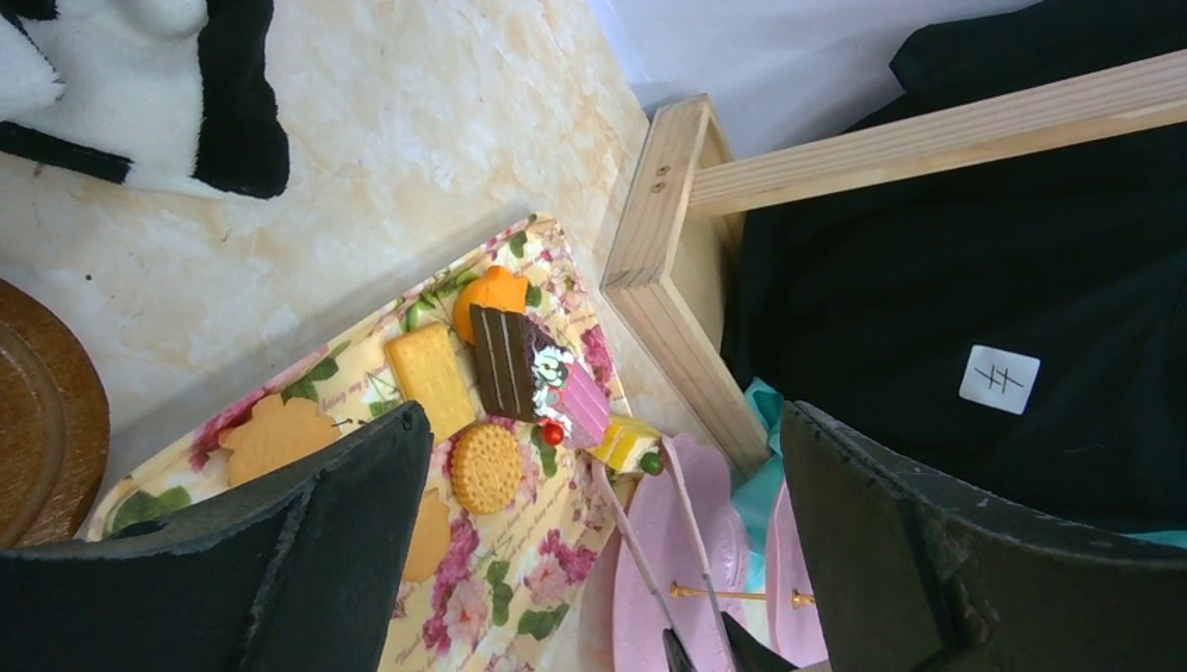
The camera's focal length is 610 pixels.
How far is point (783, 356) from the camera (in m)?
0.657
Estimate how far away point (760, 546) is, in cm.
61.3
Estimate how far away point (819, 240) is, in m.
0.646
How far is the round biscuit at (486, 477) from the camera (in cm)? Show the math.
Actual span: about 4.8 cm
Opposite edges: (481, 423), (490, 514)
Apparent span = sqrt((490 - 481)^2 + (514 - 423)^2) = 91 px
Distance from the camera = focal length * actual span / apparent span = 610 * 4.8 / 91 = 32.2 cm
